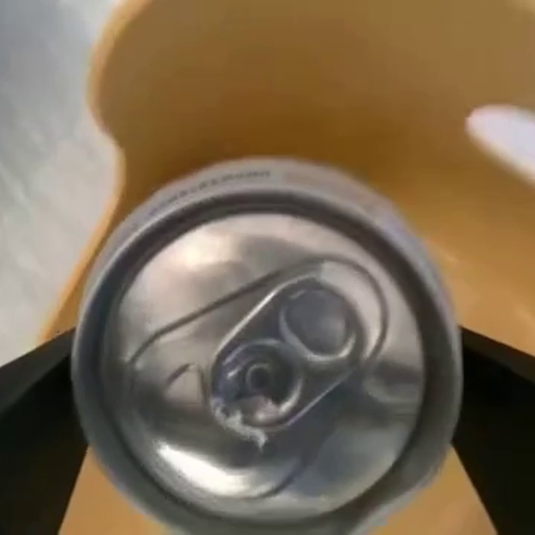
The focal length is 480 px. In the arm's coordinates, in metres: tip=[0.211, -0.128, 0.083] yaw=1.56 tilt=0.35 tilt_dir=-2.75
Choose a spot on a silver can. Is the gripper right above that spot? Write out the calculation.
Silver can: pixel (263, 349)
Going straight down, the gripper lands at: (271, 351)
Offset right in the image ≈ 0.001 m
Offset up in the image ≈ 0.008 m
Image right, in the arm's axes = (cos(yaw), sin(yaw)) = (cos(1.56), sin(1.56)) = (0.011, 1.000)
Image up, in the arm's axes = (-sin(yaw), cos(yaw)) = (-1.000, 0.011)
Move = offset right × image right + offset up × image up = 0.001 × (0.011, 1.000) + 0.008 × (-1.000, 0.011) = (-0.008, 0.001) m
Goal = tip + move = (0.211, -0.128) + (-0.008, 0.001) = (0.203, -0.127) m
Distance to move = √((-0.008)² + 0.001²) = 0.008 m
Lined up (within 0.02 m)? 0.008 < 0.02, so yes
